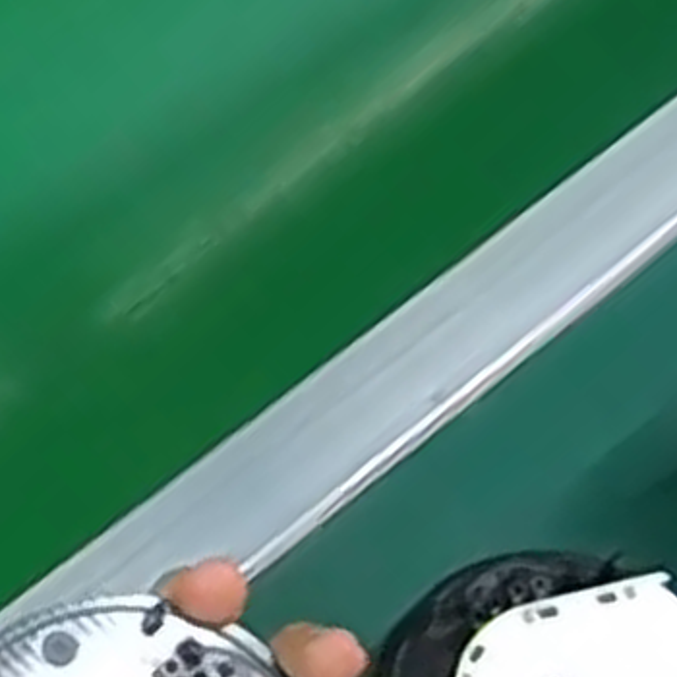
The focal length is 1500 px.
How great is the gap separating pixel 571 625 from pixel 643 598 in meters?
0.02

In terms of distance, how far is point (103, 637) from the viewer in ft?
1.09

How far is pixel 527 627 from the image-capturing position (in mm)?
426

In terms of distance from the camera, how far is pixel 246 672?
1.099 ft

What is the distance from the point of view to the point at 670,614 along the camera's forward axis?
0.43 metres

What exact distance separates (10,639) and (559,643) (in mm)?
167

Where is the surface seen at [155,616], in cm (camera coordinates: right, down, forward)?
(-4.2, 6.4, 34.0)

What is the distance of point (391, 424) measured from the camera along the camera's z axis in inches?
20.44

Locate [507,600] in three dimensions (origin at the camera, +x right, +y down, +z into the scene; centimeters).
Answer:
(4.8, 7.4, 42.9)

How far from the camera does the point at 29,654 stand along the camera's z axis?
0.33 metres

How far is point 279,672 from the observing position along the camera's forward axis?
334mm

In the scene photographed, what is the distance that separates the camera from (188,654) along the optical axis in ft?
1.08

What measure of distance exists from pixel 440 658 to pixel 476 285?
0.17 meters

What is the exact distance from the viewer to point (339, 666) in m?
0.33

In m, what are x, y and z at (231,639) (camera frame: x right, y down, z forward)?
(-0.024, 0.068, 0.337)

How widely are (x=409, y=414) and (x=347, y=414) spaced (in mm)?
22
